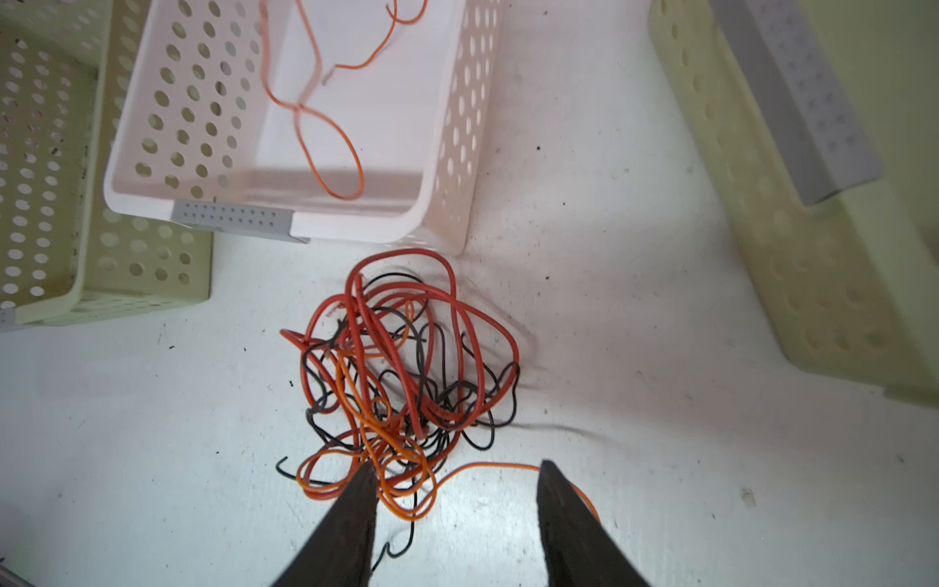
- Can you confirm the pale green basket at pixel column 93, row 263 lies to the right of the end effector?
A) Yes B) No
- B
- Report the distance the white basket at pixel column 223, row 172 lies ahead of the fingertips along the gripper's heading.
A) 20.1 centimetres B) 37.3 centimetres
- A
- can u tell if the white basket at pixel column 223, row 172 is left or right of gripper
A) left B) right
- A
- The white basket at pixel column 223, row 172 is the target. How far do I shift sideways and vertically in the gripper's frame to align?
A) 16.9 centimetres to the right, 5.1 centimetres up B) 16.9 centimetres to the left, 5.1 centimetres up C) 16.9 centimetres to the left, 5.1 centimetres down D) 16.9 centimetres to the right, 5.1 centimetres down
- B
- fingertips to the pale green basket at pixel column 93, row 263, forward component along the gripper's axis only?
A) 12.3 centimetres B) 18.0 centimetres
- A
